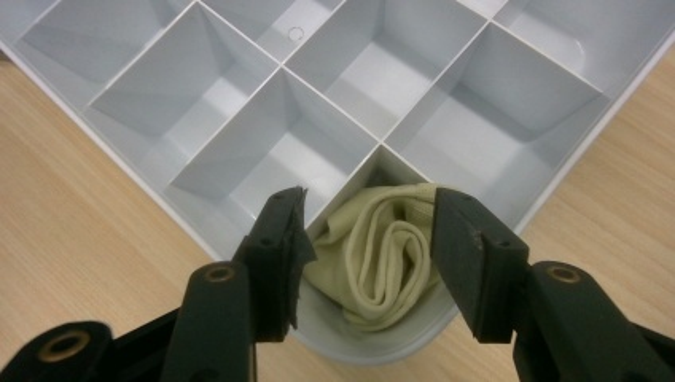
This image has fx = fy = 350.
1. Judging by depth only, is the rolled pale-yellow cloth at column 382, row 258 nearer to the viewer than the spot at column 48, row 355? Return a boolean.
false
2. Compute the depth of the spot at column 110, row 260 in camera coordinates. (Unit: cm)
That's 21.3 cm.
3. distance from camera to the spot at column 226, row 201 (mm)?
The spot at column 226, row 201 sits about 207 mm away.
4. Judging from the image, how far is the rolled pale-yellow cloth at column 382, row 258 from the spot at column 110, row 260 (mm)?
175 mm or so.
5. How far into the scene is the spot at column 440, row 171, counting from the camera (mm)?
I'd say 204 mm.
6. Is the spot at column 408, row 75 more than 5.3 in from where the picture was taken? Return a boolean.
true
